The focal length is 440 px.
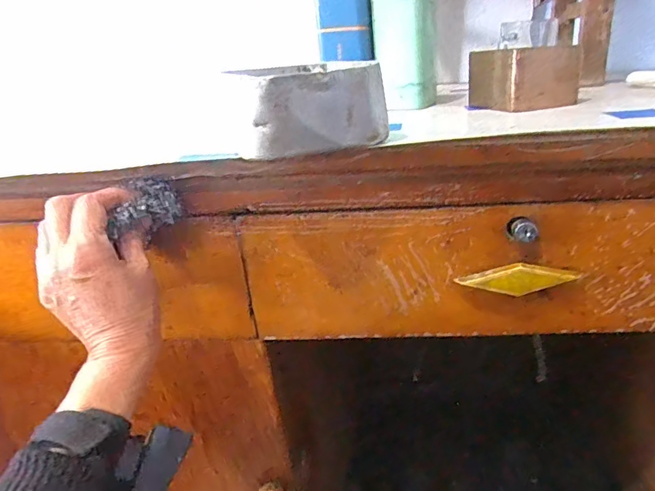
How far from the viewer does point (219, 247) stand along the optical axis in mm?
432

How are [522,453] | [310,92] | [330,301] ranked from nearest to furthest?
[310,92], [330,301], [522,453]

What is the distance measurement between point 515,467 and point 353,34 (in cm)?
89.8

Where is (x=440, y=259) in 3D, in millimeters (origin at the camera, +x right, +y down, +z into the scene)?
(104, 13, 396)

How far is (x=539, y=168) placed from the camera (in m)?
0.35

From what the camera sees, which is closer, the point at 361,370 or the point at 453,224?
the point at 453,224

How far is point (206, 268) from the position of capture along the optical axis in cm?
44.3

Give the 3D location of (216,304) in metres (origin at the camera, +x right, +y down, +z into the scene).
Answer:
(-0.106, 0.059, 0.459)

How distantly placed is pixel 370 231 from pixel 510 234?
12.6cm

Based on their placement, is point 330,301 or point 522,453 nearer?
point 330,301

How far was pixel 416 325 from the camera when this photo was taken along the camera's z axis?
42.5 cm

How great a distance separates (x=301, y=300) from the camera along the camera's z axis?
44.2cm

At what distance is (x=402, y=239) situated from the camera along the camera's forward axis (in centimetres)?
39.8

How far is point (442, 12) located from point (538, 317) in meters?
0.74

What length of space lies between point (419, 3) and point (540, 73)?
163 mm

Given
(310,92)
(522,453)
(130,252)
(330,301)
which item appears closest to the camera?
(310,92)

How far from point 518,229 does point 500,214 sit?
0.02 meters

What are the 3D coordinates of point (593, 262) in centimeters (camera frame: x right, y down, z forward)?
(24.1, 1.5, 37.2)

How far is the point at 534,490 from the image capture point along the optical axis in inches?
34.53

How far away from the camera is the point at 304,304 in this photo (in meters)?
0.44

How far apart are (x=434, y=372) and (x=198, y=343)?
0.65 metres

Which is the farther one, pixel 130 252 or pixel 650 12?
pixel 650 12

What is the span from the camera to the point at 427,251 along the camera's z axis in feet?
1.30
